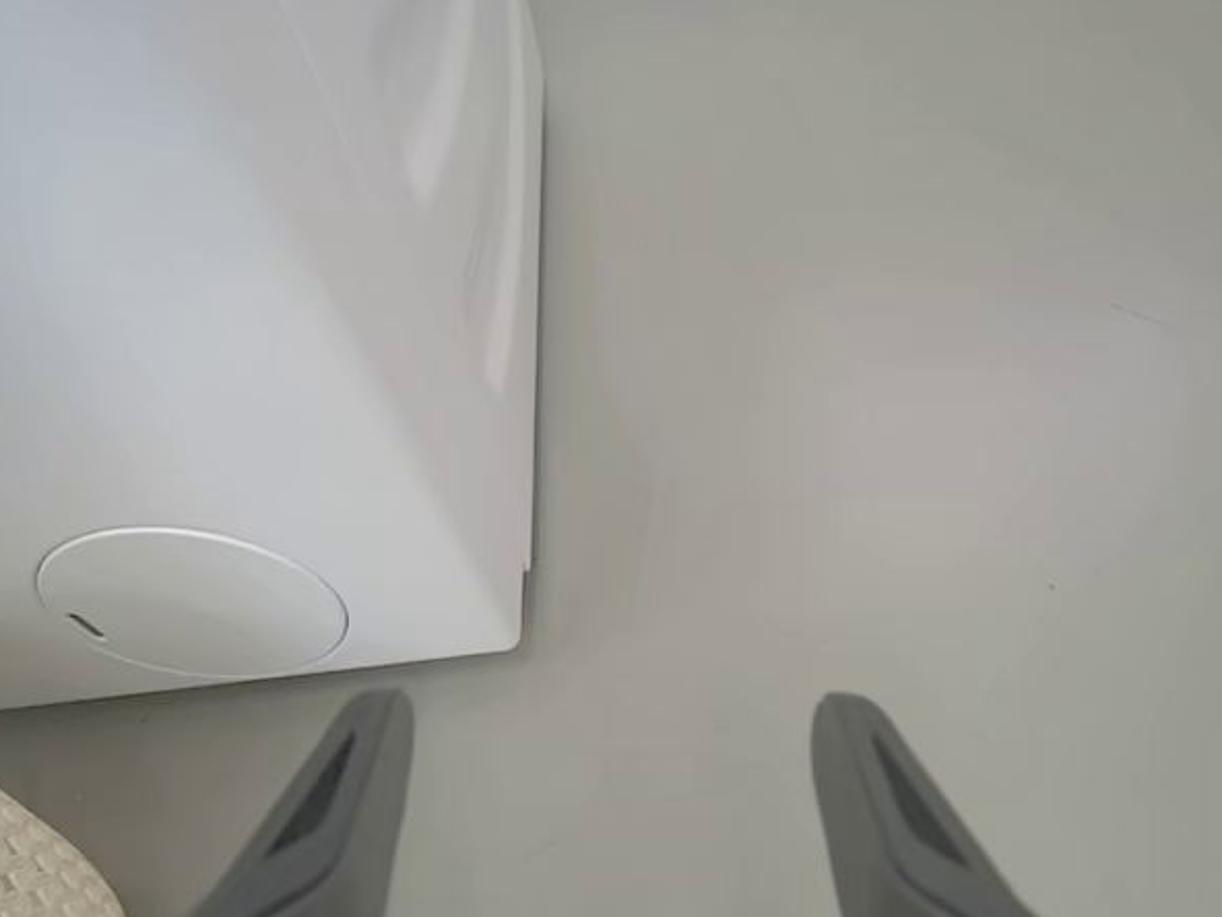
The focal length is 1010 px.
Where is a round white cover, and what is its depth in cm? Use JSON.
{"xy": [193, 599], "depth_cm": 36.1}
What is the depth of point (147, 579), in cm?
34.7
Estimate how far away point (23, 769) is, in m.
0.452
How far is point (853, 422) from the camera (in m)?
0.415
